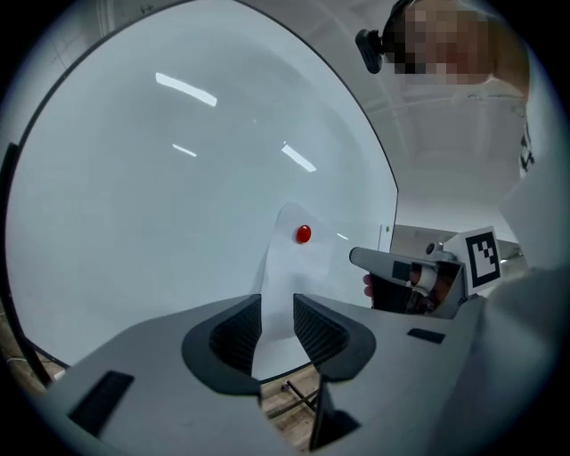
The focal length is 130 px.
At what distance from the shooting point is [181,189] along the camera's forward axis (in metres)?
0.116

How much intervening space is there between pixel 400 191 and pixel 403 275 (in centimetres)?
89.1

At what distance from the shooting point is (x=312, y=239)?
0.234m

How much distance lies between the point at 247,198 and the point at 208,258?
0.279 feet

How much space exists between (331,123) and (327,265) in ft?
1.039

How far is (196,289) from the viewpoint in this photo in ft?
0.431

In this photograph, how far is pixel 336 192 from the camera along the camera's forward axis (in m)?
0.268

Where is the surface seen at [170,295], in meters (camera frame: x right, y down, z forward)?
(-0.127, 0.076, 0.114)

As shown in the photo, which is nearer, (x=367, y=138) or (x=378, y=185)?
(x=367, y=138)

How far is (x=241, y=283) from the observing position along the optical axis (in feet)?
0.539

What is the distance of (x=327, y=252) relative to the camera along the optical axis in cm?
26.5

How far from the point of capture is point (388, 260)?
4.94 inches

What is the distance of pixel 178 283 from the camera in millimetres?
119

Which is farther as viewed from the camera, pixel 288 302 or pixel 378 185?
pixel 378 185

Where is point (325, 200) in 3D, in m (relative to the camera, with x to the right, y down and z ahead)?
(0.078, -0.052, 0.248)

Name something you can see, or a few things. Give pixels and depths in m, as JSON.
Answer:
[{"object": "paper", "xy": [298, 267], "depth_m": 0.221}]

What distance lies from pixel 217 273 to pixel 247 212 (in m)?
0.083

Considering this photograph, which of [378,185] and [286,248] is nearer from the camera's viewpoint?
[286,248]
